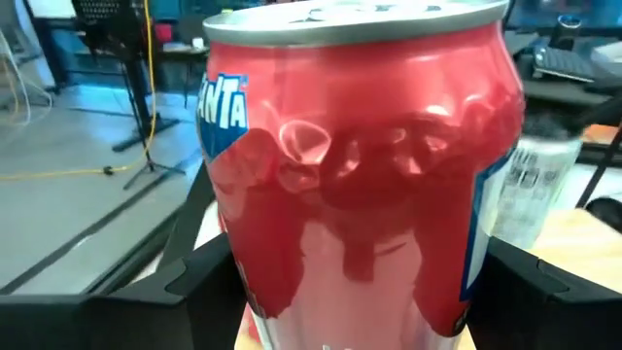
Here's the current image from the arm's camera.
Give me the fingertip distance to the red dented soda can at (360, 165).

63 mm

